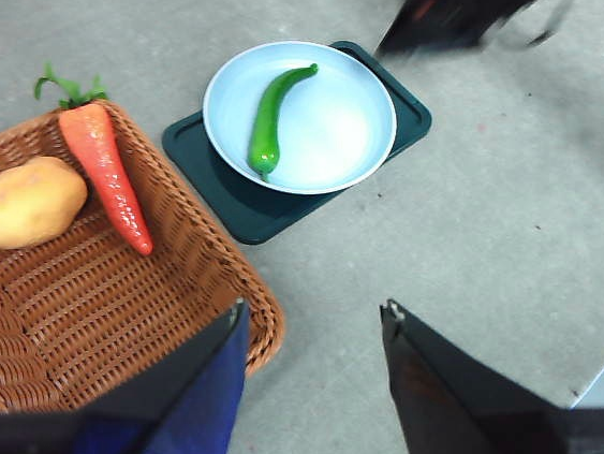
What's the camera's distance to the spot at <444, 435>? ~0.088 meters
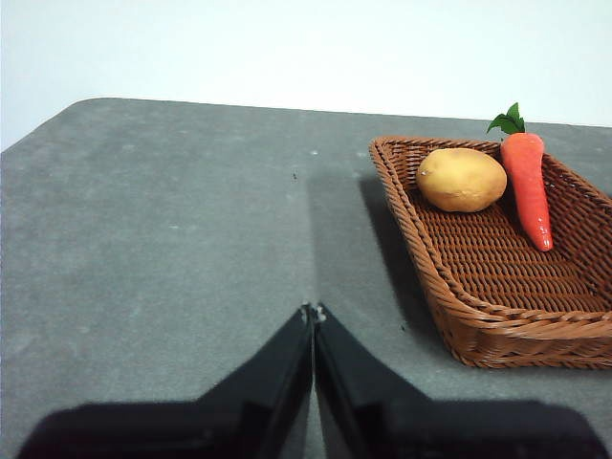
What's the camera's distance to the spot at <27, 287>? ~0.311 meters
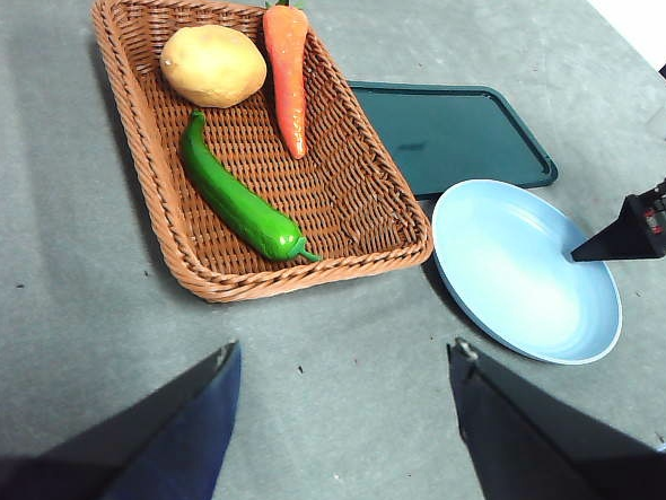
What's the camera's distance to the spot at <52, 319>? ~0.314 meters
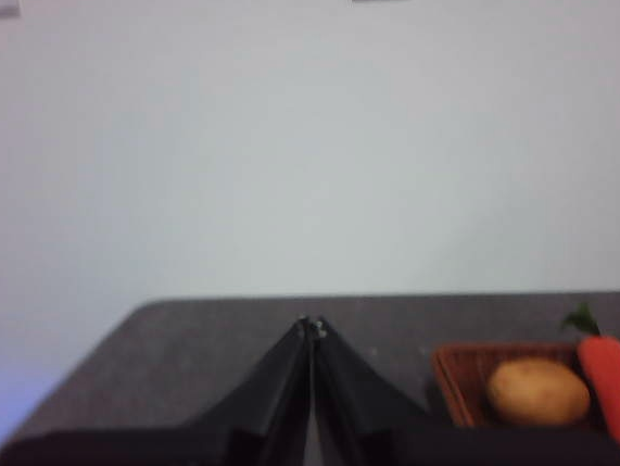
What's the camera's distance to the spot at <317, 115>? ~0.767 meters
